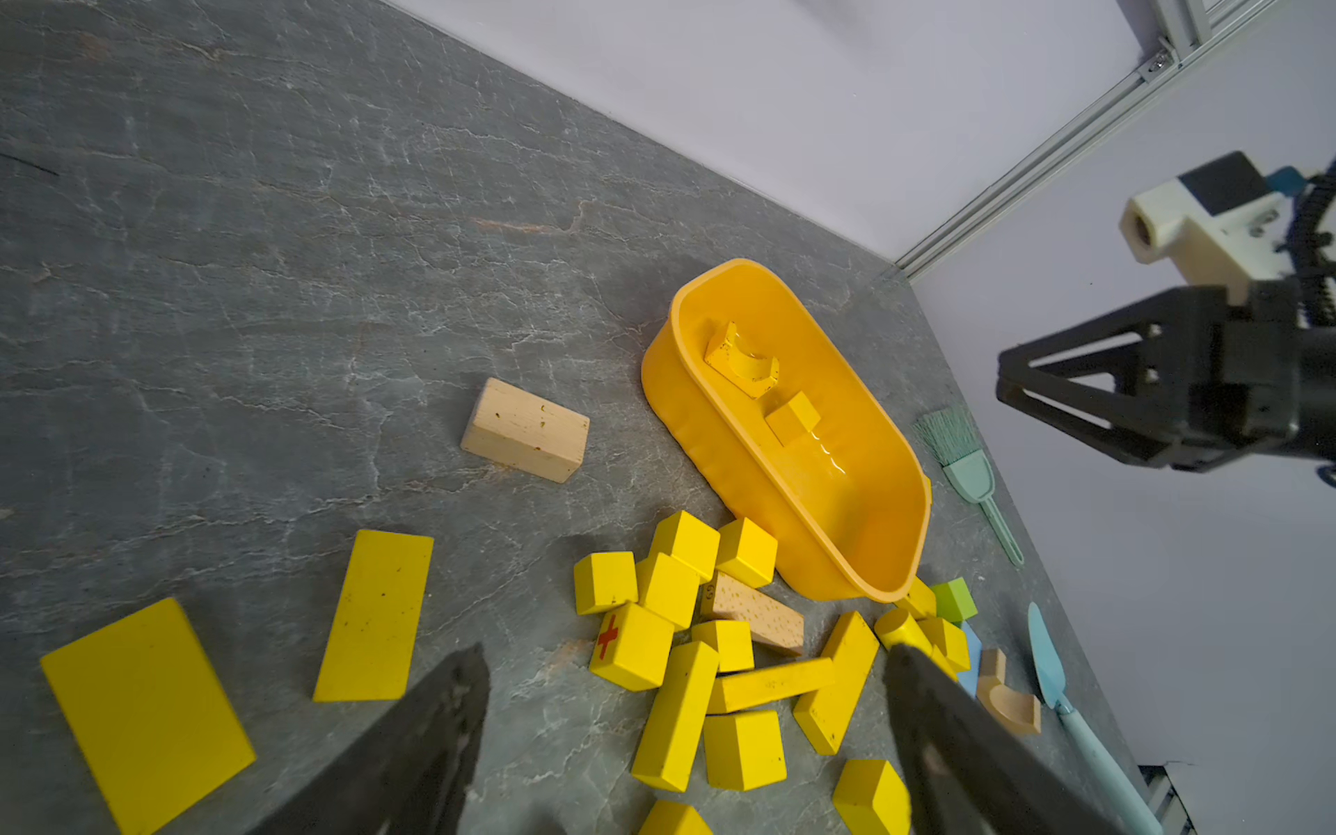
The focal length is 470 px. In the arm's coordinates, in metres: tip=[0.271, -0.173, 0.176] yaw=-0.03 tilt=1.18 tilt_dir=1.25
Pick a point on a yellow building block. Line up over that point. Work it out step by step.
Yellow building block: at (373, 633)
Going straight down, the gripper lands at: (465, 725)
Error right in the image ≈ -0.047 m
Error up in the image ≈ 0.028 m
Image right, in the arm's axes = (cos(yaw), sin(yaw)) = (cos(-0.03), sin(-0.03)) = (1.000, -0.030)
Image up, in the arm's axes = (-sin(yaw), cos(yaw)) = (0.030, 1.000)
Move = error right × image right + error up × image up = -0.047 × (1.000, -0.030) + 0.028 × (0.030, 1.000) = (-0.046, 0.029) m
New position = tip + move = (0.271, -0.173) + (-0.046, 0.029) = (0.225, -0.144) m
Distance to move = √((-0.046)² + 0.029²) = 0.054 m
Already lined up (within 0.02 m)? 0.054 ≥ 0.02, so no
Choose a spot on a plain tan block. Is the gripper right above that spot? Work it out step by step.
Plain tan block: at (526, 433)
Going straight down, the gripper lands at: (465, 725)
Error right in the image ≈ -0.008 m, ignoring height (the point only appears right of the landing spot because of the viewpoint)
Error up in the image ≈ 0.120 m
Image right, in the arm's axes = (cos(yaw), sin(yaw)) = (cos(-0.03), sin(-0.03)) = (1.000, -0.030)
Image up, in the arm's axes = (-sin(yaw), cos(yaw)) = (0.030, 1.000)
Move = error right × image right + error up × image up = -0.008 × (1.000, -0.030) + 0.120 × (0.030, 1.000) = (-0.004, 0.120) m
New position = tip + move = (0.271, -0.173) + (-0.004, 0.120) = (0.267, -0.053) m
Distance to move = √((-0.004)² + 0.120²) = 0.120 m
Lined up (within 0.02 m)? 0.120 ≥ 0.02, so no
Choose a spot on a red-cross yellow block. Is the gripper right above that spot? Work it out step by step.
Red-cross yellow block: at (633, 645)
Going straight down, the gripper lands at: (465, 725)
Error right in the image ≈ 0.064 m
Error up in the image ≈ 0.032 m
Image right, in the arm's axes = (cos(yaw), sin(yaw)) = (cos(-0.03), sin(-0.03)) = (1.000, -0.030)
Image up, in the arm's axes = (-sin(yaw), cos(yaw)) = (0.030, 1.000)
Move = error right × image right + error up × image up = 0.064 × (1.000, -0.030) + 0.032 × (0.030, 1.000) = (0.065, 0.030) m
New position = tip + move = (0.271, -0.173) + (0.065, 0.030) = (0.336, -0.143) m
Distance to move = √(0.065² + 0.030²) = 0.072 m
Lined up (within 0.02 m)? 0.072 ≥ 0.02, so no
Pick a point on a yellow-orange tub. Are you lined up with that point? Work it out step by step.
Yellow-orange tub: at (837, 491)
Going straight down, the gripper lands at: (465, 725)
Error right in the image ≈ 0.273 m
Error up in the image ≈ 0.173 m
Image right, in the arm's axes = (cos(yaw), sin(yaw)) = (cos(-0.03), sin(-0.03)) = (1.000, -0.030)
Image up, in the arm's axes = (-sin(yaw), cos(yaw)) = (0.030, 1.000)
Move = error right × image right + error up × image up = 0.273 × (1.000, -0.030) + 0.173 × (0.030, 1.000) = (0.278, 0.165) m
New position = tip + move = (0.271, -0.173) + (0.278, 0.165) = (0.549, -0.008) m
Distance to move = √(0.278² + 0.165²) = 0.323 m
Lined up (within 0.02 m)? 0.323 ≥ 0.02, so no
